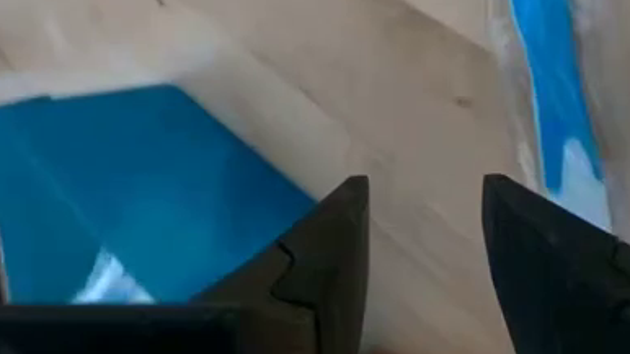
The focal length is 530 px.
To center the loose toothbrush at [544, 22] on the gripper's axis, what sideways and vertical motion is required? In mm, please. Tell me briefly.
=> You'd move 26 mm to the right and 33 mm up.
